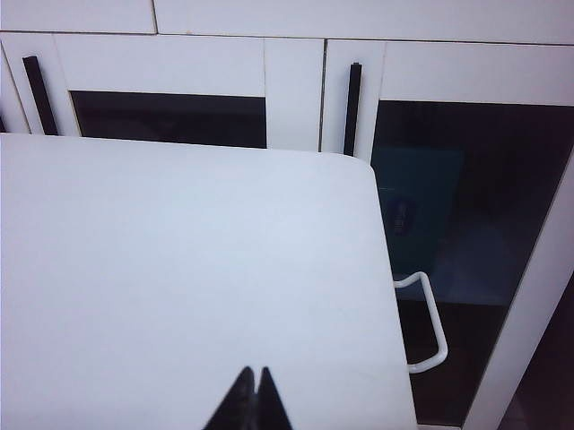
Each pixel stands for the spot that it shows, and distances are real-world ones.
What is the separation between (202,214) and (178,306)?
0.115 metres

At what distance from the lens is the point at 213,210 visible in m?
0.370

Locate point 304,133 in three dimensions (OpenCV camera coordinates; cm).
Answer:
(1.6, -10.6, 54.2)

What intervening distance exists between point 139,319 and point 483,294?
615 mm

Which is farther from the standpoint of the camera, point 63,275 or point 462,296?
point 462,296

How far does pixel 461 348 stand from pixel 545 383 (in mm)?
188

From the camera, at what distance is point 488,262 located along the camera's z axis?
2.172ft

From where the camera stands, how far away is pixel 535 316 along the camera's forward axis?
675mm

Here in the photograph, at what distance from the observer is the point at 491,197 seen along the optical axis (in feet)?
1.957

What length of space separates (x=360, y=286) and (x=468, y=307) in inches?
20.50

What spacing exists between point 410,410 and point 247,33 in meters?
0.432

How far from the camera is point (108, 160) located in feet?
1.490

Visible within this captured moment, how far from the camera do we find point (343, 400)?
20.9cm

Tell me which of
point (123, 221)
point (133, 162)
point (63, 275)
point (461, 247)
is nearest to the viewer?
point (63, 275)

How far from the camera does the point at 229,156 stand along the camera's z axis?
473 millimetres

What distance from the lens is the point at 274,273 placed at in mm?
295

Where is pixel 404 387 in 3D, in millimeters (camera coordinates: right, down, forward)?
(60, 92, 216)

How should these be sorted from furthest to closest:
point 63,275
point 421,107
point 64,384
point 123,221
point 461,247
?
point 461,247
point 421,107
point 123,221
point 63,275
point 64,384

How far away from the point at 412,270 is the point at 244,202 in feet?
1.328

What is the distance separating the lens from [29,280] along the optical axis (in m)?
0.285

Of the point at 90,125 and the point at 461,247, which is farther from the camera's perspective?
the point at 461,247

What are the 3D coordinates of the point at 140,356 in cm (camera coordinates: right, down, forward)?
(-8.6, 8.1, 23.2)
